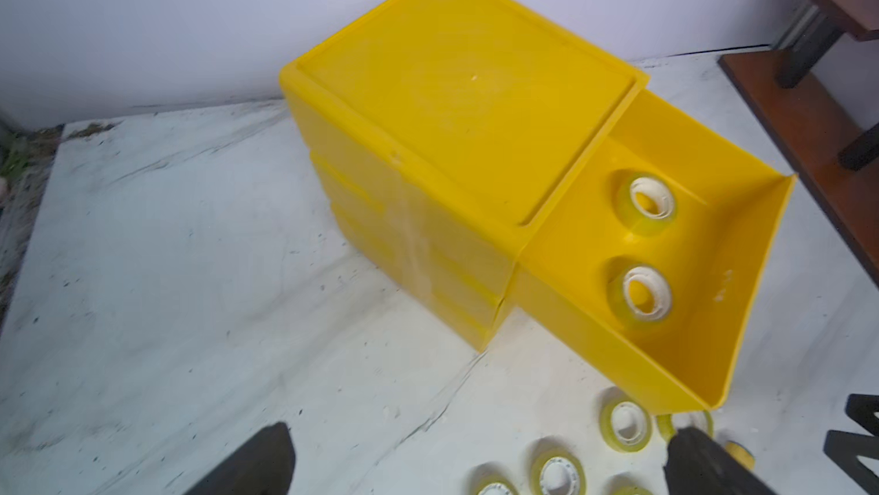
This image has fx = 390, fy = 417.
The approach-axis offset between the TCP and the pulled-out top drawer at (719,247) is 21 cm.
With respect to the gripper tips, the lateral displacement of the pulled-out top drawer at (719,247) is 19 cm to the right.
